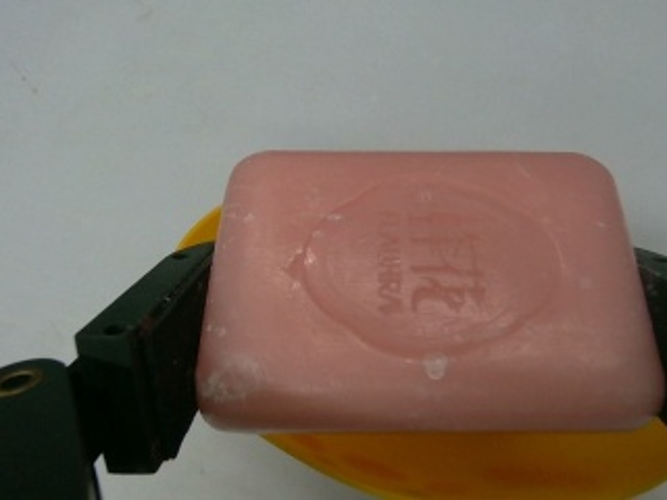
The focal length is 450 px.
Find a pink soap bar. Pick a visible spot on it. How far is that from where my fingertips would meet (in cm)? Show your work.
Where the fingertips would meet: at (410, 276), depth ≈ 11.2 cm
Pink soap bar: at (426, 307), depth ≈ 7.4 cm
Ahead = object depth - fingertip depth = 7.4 - 11.2 = -3.8 cm
Right of the fingertips ≈ 0.0 cm
Down from the fingertips ≈ 0.3 cm
Straight-line distance = sqrt(ahead^2 + right^2 + down^2) = sqrt((-3.8)^2 + 0.0^2 + 0.3^2) = 3.8 cm
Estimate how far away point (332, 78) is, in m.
0.21
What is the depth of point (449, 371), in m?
0.07
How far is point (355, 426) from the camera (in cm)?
7.0
